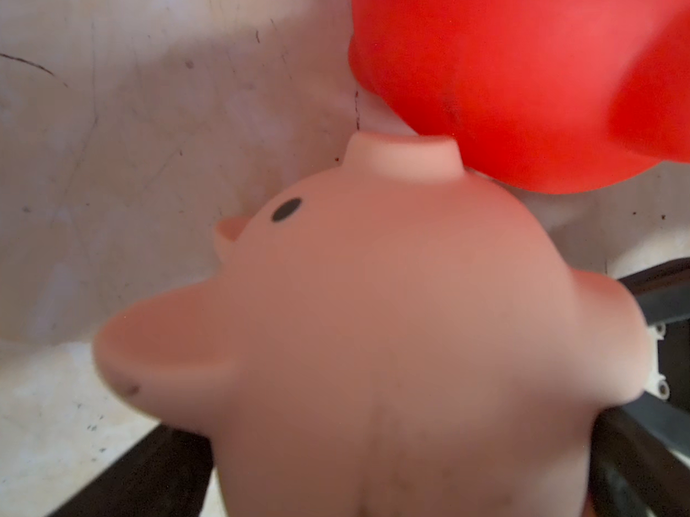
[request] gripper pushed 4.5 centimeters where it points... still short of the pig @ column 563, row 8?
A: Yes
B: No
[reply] B
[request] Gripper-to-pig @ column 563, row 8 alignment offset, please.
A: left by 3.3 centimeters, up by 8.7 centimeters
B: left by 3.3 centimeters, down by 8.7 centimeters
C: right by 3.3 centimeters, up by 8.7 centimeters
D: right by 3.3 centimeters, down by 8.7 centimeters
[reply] C
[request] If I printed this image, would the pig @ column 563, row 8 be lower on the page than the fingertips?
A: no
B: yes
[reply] A
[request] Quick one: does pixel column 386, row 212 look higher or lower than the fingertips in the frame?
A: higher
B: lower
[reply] A
